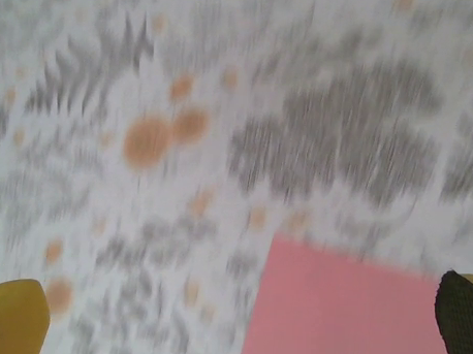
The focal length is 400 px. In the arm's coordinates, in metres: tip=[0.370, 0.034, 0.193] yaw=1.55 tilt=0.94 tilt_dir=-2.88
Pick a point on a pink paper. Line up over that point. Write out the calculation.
Pink paper: pixel (338, 322)
Spot straight below the gripper: (346, 316)
Offset right in the image: about -0.005 m
Offset up in the image: about -0.003 m
Image right, in the arm's axes = (cos(yaw), sin(yaw)) = (cos(1.55), sin(1.55)) = (0.021, 1.000)
Image up, in the arm's axes = (-sin(yaw), cos(yaw)) = (-1.000, 0.021)
Move = offset right * image right + offset up * image up = -0.005 * (0.021, 1.000) + (-0.003) * (-1.000, 0.021) = (0.003, -0.005) m
New position = tip + move = (0.370, 0.034) + (0.003, -0.005) = (0.373, 0.029) m
Length of the move = sqrt(0.003^2 + (-0.005)^2) = 0.006 m
Already lined up (within 0.02 m)? 0.006 < 0.02, so yes
